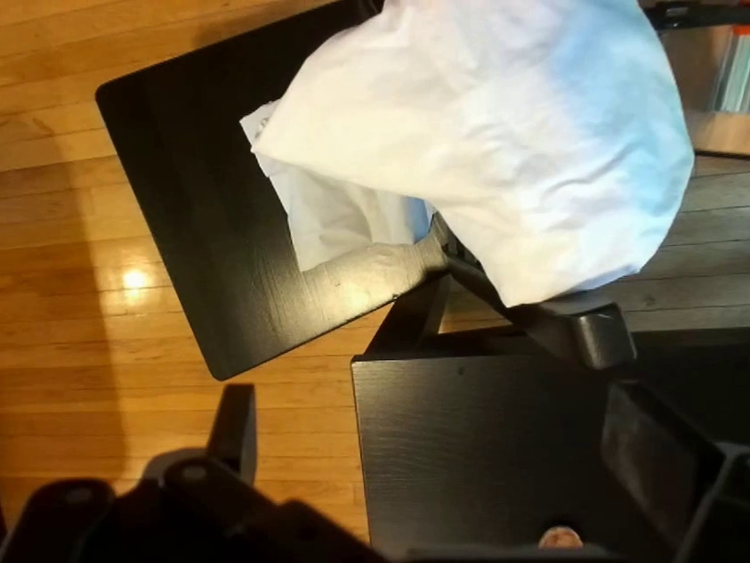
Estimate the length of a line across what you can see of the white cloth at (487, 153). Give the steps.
True size: about 28.9 cm
Opposite edges: (254, 153), (693, 153)
Apparent size = 693 - 254 = 439 px
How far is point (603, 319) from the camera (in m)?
0.36
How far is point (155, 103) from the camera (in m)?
0.99
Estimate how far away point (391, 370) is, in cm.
70.9
